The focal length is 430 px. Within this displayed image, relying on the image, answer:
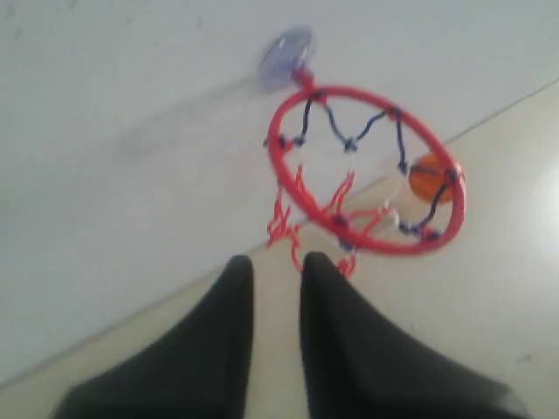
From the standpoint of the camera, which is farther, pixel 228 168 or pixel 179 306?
pixel 179 306

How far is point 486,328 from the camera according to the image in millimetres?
418

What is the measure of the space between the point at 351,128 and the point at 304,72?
0.307 feet

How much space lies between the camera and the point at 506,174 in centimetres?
57.5

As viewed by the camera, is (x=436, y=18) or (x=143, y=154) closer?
(x=143, y=154)

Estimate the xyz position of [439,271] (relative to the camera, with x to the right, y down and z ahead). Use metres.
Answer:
(0.168, 0.085, 0.448)

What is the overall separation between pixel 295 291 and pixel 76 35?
0.305 m

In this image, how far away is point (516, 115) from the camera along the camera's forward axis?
2.215 feet

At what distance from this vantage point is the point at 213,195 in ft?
0.874

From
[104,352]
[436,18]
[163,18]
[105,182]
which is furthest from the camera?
[104,352]

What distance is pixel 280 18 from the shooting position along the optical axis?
0.628 ft

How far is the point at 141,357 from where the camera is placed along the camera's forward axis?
0.221ft

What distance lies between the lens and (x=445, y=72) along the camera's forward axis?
13.84 inches

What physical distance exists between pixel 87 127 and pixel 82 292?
126mm

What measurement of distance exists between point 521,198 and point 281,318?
0.365 m

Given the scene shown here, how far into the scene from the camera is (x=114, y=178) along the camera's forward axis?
198 millimetres

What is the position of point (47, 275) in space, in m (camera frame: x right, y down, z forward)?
(-0.116, 0.043, 0.220)

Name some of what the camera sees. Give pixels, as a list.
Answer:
- hoop (384, 249)
- ball (428, 177)
